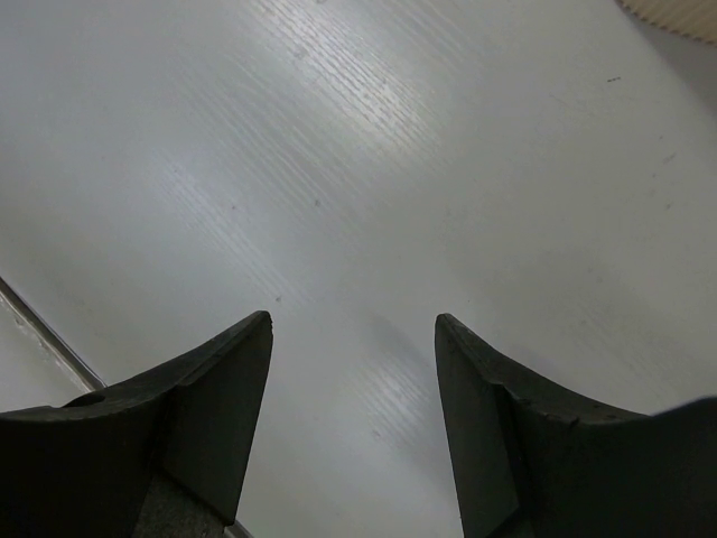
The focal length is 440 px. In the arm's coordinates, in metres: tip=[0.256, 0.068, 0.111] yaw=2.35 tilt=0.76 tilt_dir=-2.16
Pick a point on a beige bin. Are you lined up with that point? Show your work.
Beige bin: at (686, 17)
Going straight down, the gripper lands at: (392, 277)
Offset right in the picture: about 0.127 m
Offset up in the picture: about 0.118 m
Picture right, in the arm's axes = (cos(yaw), sin(yaw)) = (cos(2.35), sin(2.35)) = (-0.703, 0.711)
Picture up, in the arm's axes = (-sin(yaw), cos(yaw)) = (-0.711, -0.703)
Move = offset right * picture right + offset up * picture up = 0.127 * (-0.703, 0.711) + 0.118 * (-0.711, -0.703) = (-0.173, 0.007) m
Target = tip + move = (0.256, 0.068) + (-0.173, 0.007) = (0.083, 0.075) m
Length of the move = sqrt((-0.173)^2 + 0.007^2) = 0.173 m
Lined up (within 0.02 m)? 0.173 >= 0.02, so no
